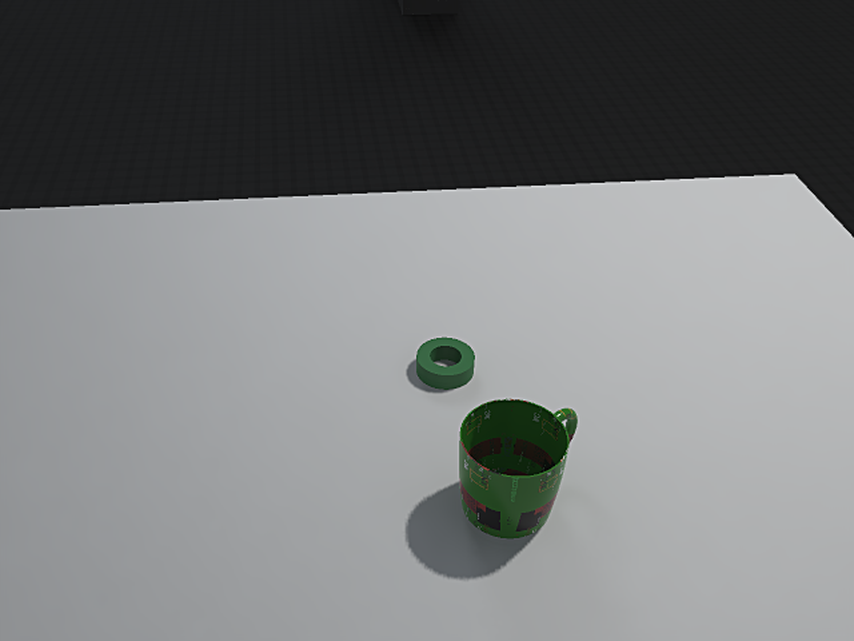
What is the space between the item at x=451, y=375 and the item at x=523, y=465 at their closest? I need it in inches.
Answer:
4
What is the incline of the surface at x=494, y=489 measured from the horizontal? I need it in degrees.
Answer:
88
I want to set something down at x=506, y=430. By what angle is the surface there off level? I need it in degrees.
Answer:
87
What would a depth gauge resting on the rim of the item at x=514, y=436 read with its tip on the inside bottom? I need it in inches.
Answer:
3
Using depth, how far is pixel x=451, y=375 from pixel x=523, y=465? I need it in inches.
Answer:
5
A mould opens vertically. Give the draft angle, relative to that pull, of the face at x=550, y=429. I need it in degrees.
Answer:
1
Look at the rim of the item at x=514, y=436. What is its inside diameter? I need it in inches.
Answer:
3
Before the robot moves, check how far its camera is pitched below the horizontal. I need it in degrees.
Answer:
38
